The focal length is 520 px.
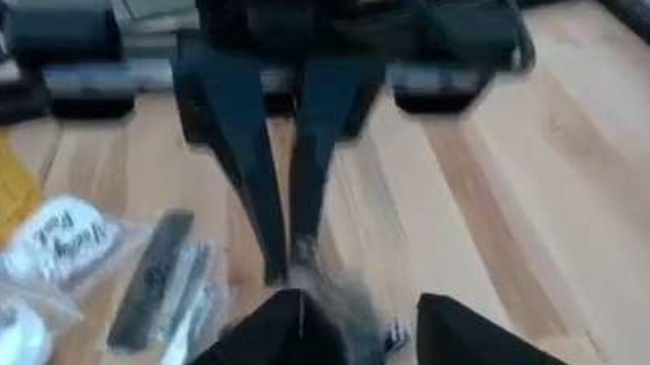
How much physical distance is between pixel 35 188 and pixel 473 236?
14.13 inches

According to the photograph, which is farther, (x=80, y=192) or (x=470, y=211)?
(x=80, y=192)

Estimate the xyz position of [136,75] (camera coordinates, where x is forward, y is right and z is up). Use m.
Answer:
(0.196, -0.071, 0.040)

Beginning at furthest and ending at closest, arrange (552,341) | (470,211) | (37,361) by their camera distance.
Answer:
(470,211) > (37,361) > (552,341)

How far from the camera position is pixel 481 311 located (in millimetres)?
319

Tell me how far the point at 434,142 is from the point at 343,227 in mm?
116

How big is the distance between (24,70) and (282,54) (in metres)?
0.092

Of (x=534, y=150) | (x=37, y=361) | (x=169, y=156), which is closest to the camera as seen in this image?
(x=37, y=361)

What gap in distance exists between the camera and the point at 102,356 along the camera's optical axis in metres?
0.334

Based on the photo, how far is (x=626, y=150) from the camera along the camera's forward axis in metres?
0.400

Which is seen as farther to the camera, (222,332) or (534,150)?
(534,150)

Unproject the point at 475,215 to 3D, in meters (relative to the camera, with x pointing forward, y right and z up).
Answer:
(0.377, 0.108, -0.025)

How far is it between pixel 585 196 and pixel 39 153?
503mm

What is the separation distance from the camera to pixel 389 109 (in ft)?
1.596

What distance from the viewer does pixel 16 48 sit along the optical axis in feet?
0.555

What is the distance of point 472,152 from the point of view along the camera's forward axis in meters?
0.425

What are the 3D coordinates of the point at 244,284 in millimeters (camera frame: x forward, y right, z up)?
(362, -57, -72)

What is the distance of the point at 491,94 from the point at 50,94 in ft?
1.255

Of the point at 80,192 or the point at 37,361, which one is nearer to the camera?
the point at 37,361

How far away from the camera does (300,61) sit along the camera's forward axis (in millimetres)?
196

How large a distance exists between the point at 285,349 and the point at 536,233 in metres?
0.315

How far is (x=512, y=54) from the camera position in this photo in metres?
0.200

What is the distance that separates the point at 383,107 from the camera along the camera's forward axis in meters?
0.490
